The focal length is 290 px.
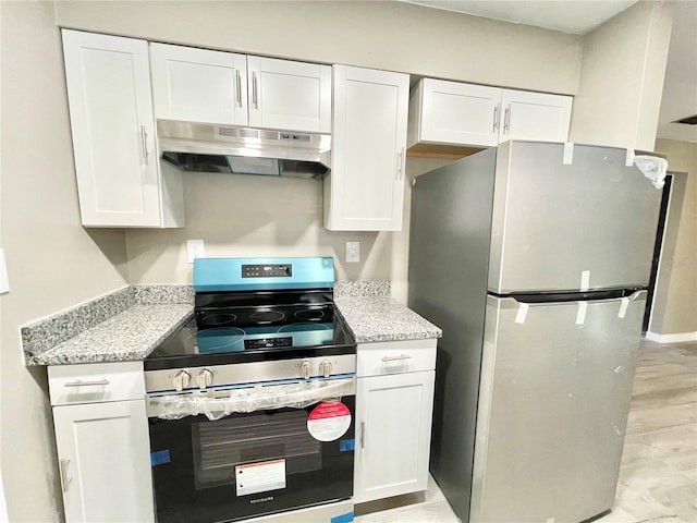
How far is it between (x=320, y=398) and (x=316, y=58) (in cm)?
151

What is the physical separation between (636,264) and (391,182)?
3.68 feet

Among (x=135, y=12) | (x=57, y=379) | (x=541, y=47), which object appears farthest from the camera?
(x=541, y=47)

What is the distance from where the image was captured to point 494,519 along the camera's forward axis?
128cm

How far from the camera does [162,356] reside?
106cm

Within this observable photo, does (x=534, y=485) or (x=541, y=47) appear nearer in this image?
(x=534, y=485)

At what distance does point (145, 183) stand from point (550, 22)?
7.10 ft

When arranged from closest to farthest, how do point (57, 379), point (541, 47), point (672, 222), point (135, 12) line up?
point (57, 379), point (135, 12), point (541, 47), point (672, 222)

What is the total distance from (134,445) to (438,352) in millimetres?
1392

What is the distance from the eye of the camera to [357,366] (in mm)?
1241

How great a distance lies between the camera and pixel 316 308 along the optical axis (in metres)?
1.69

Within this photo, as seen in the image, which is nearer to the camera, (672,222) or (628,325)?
(628,325)

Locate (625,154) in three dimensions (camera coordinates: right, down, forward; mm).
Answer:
(1094, -424, 1152)

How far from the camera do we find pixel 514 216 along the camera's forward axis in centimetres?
109

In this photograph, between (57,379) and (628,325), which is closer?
(57,379)

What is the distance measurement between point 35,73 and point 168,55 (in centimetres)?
46

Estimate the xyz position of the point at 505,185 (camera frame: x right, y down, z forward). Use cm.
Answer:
(58, -28, 108)

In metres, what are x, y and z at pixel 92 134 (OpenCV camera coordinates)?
(-1.08, -0.54, 1.23)

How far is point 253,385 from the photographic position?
112 centimetres

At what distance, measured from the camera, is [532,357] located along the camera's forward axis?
1188 millimetres

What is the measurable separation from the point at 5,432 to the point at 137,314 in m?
0.61

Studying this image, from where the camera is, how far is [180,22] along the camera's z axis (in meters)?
1.24

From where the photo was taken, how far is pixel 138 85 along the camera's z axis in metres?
1.23
